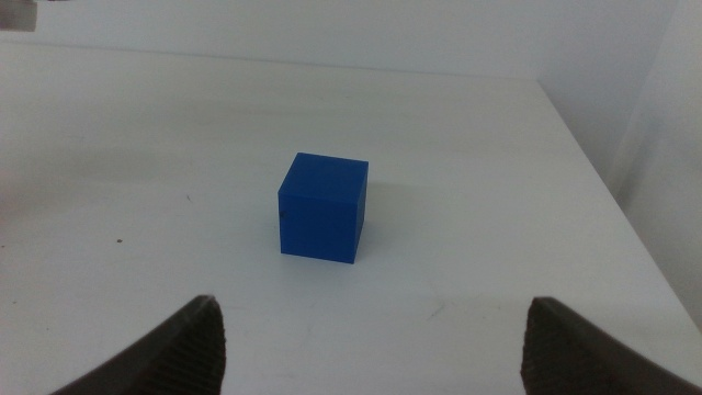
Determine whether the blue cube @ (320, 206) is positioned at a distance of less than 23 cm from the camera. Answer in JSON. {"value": false}
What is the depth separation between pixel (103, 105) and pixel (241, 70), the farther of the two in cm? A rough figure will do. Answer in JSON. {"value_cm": 10}
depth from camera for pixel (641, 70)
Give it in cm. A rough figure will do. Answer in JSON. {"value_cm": 60}
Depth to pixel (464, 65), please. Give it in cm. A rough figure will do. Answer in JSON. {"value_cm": 61}
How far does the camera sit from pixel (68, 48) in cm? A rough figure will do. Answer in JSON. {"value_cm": 63}
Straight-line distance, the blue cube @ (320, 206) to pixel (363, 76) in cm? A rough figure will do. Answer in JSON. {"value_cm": 34}
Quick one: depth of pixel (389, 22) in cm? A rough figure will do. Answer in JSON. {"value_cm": 59}
